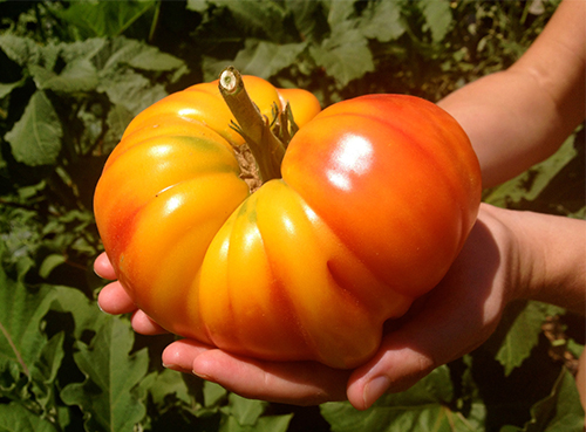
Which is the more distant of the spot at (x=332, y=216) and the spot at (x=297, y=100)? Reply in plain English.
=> I'd go with the spot at (x=297, y=100).
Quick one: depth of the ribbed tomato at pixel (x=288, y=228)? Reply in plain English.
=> I'd estimate 30.2 centimetres.
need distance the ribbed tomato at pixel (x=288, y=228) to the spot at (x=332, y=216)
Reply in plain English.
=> Roughly 1.9 centimetres in a straight line.
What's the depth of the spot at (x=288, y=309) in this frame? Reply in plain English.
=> About 31.0 centimetres from the camera.
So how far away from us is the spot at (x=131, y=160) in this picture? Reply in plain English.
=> That's 32.5 centimetres.
